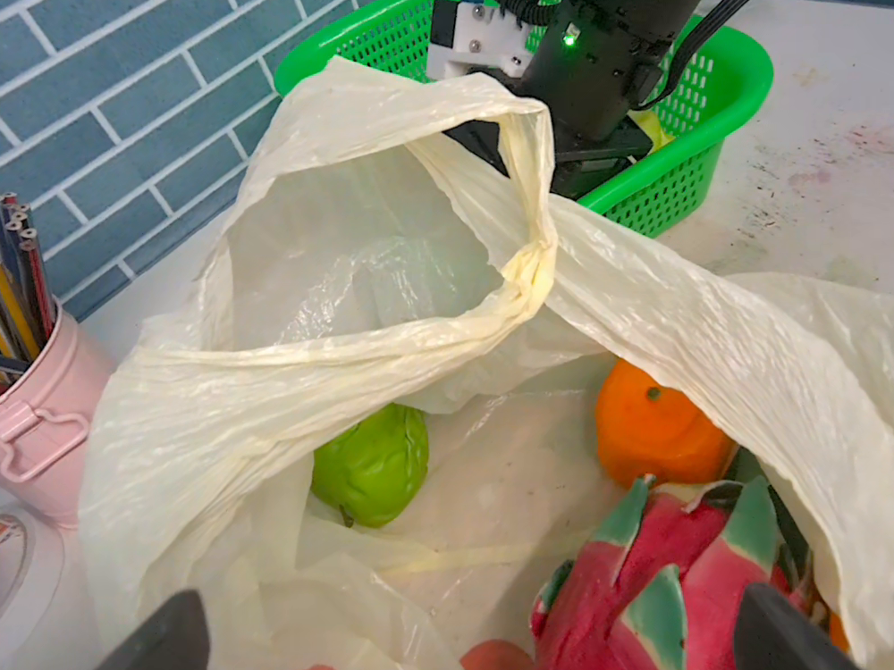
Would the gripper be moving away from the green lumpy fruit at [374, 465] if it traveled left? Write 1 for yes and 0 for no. 0
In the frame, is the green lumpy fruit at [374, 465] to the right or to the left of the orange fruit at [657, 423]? left
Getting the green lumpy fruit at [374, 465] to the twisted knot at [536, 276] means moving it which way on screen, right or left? right
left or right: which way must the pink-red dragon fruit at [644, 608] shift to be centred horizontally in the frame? left
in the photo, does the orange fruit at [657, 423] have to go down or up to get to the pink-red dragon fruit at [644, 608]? down
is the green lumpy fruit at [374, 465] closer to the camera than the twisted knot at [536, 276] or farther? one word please farther
